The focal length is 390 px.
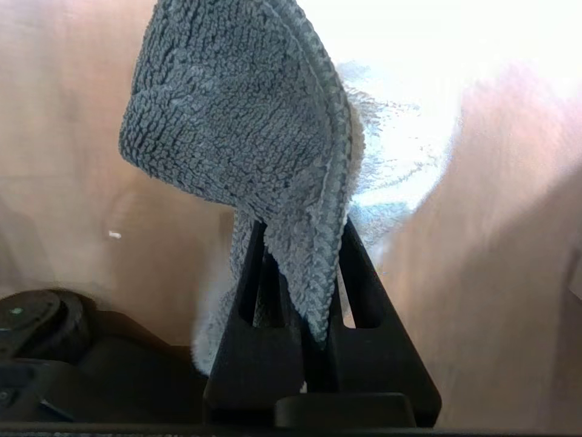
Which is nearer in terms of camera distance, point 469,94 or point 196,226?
point 469,94

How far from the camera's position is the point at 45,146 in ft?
1.428

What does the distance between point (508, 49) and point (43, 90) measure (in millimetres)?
495

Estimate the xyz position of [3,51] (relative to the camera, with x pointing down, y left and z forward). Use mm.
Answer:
(-178, 307, 394)

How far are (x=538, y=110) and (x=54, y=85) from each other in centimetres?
52.5

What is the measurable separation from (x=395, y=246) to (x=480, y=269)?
0.376 ft

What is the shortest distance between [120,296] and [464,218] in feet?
1.491

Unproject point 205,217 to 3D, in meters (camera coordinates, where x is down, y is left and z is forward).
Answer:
(-0.002, 0.107, 0.476)

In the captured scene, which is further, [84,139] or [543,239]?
[543,239]

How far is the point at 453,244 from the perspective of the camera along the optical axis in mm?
497

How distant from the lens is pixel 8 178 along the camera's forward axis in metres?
0.449

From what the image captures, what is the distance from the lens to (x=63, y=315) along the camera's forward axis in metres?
0.477

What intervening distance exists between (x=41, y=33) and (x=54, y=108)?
0.077 meters

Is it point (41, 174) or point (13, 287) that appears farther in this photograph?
point (13, 287)

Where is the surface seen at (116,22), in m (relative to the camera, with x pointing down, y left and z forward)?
(-0.201, 0.181, 0.388)

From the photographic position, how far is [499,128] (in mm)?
439

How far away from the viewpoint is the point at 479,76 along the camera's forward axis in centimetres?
41.8

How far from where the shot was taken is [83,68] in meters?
0.404

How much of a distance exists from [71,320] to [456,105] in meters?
0.522

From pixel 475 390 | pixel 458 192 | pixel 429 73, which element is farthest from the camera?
pixel 475 390

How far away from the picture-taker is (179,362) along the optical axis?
51.7 centimetres

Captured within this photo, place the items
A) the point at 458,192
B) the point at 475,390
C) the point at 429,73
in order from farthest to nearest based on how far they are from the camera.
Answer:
the point at 475,390
the point at 458,192
the point at 429,73

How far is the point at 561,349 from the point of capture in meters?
0.560
